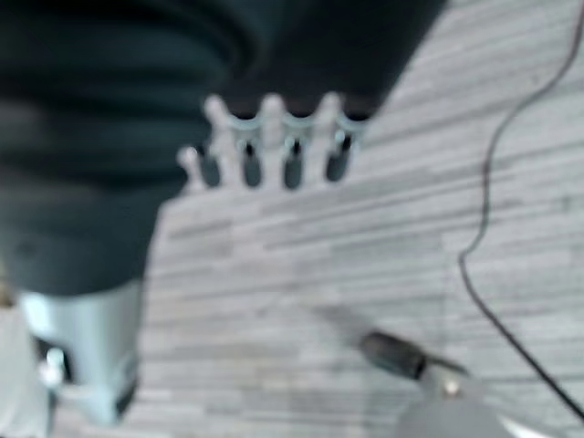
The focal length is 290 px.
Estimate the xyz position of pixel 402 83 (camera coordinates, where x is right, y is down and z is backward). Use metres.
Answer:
(0.272, -0.326, -0.631)

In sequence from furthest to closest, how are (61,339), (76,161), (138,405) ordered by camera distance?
(138,405)
(61,339)
(76,161)

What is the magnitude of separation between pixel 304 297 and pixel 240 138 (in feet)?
1.627

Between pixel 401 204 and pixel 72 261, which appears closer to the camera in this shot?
pixel 72 261

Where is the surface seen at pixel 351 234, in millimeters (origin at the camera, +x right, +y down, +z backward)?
(152, 4, -593)

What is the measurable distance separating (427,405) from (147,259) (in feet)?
1.087

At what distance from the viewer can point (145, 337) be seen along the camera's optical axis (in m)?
0.719

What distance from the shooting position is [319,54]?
78 mm

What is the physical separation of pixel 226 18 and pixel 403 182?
58.7 centimetres

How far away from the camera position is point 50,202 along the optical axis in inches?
2.60

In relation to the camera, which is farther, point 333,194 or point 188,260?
point 188,260

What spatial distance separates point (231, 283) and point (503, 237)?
0.534 meters

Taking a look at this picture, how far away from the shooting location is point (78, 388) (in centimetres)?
10.8

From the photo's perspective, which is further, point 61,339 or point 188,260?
point 188,260

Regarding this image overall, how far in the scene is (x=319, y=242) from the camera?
61.3cm

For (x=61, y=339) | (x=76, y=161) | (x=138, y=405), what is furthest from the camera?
(x=138, y=405)

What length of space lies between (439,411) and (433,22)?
0.330 m

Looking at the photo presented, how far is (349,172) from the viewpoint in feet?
2.061

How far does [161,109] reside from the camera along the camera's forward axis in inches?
2.48

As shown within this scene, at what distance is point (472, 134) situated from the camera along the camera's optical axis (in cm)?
55.2

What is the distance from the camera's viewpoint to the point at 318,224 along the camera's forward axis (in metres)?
0.623

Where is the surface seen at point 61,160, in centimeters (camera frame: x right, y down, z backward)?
(-4.5, -1.5, -6.0)

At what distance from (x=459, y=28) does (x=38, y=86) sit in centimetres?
81.1
